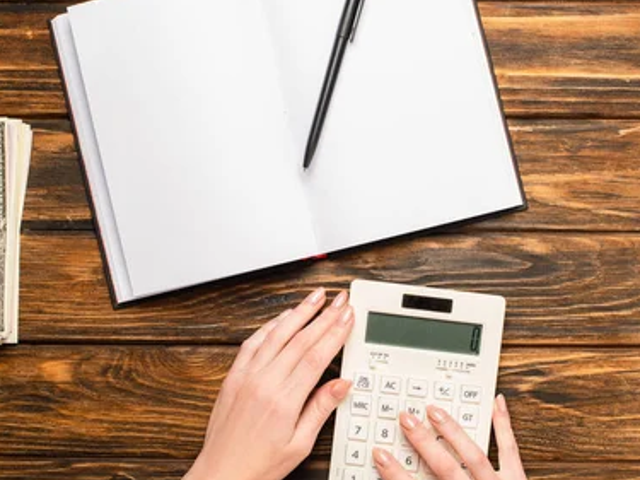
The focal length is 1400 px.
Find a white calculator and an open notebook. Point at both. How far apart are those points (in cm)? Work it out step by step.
White calculator: pixel (410, 380), depth ≈ 97.6 cm
Open notebook: pixel (253, 106), depth ≈ 98.3 cm
Gap in the image plane ≈ 22.1 cm
Depth gap = 98.3 - 97.6 = 0.7 cm
Distance = √(gap in the image plane² + depth gap²) = √(22.1² + 0.7²) = 22.1 cm
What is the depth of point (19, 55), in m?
1.004
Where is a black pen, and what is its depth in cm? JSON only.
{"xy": [335, 64], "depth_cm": 98.1}
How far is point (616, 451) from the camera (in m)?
0.989
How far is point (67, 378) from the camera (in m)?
0.993
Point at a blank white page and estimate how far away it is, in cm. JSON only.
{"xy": [389, 86], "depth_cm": 98.9}
